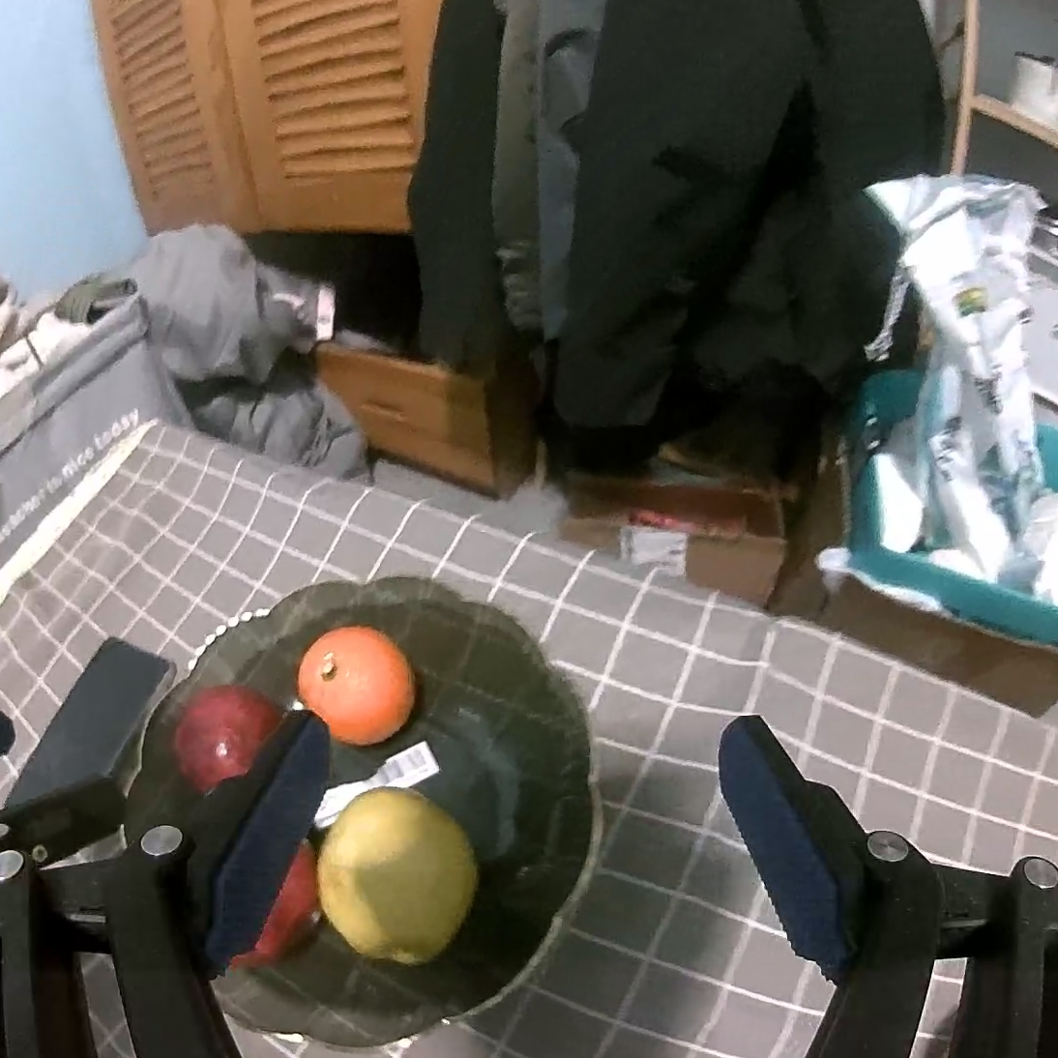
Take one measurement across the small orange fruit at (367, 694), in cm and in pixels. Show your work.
Physical size ≈ 6.2 cm
Endpoints: (318, 639), (399, 729)
Size in the image = √((399 − 318)² + (729 − 639)²) = 121 px
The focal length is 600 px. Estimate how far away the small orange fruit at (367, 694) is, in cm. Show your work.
Distance from the camera = focal length × physical size ÷ size in the image = 600 × 6.2 ÷ 121 = 30.7 cm
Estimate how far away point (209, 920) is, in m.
0.060
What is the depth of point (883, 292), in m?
0.404
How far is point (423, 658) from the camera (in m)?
0.331
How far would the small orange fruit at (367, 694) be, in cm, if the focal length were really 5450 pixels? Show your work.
Distance from the camera = focal length × physical size ÷ size in the image = 5450 × 6.2 ÷ 121 = 279.3 cm
